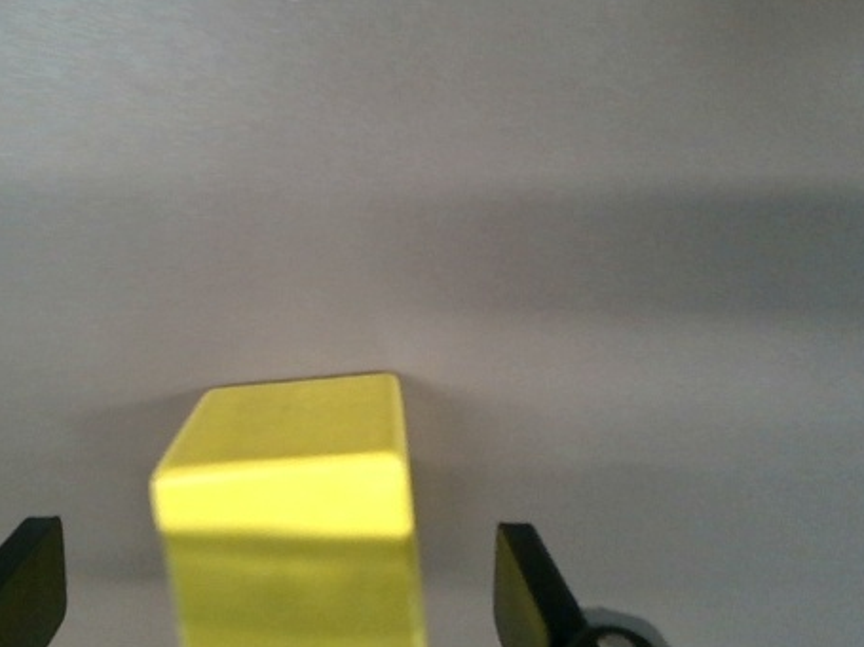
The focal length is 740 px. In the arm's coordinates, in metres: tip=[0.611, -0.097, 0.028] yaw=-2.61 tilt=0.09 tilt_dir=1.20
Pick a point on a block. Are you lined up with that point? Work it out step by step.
Block: pixel (293, 556)
Where the gripper would land: (286, 541)
Offset right in the image ~ 0.004 m
Offset up in the image ~ 0.007 m, ignoring height (the point only appears below the landing spot because of the viewpoint)
Image right, in the arm's axes = (cos(yaw), sin(yaw)) = (cos(-2.61), sin(-2.61)) = (-0.862, -0.507)
Image up, in the arm's axes = (-sin(yaw), cos(yaw)) = (0.507, -0.862)
Move = offset right * image right + offset up * image up = 0.004 * (-0.862, -0.507) + 0.007 * (0.507, -0.862) = (0.000, -0.008) m
Target = tip + move = (0.611, -0.097) + (0.000, -0.008) = (0.611, -0.105) m
Distance to move = sqrt(0.000**2 + (-0.008)**2) = 0.008 m
Lined up (within 0.02 m)? 0.008 < 0.02, so yes
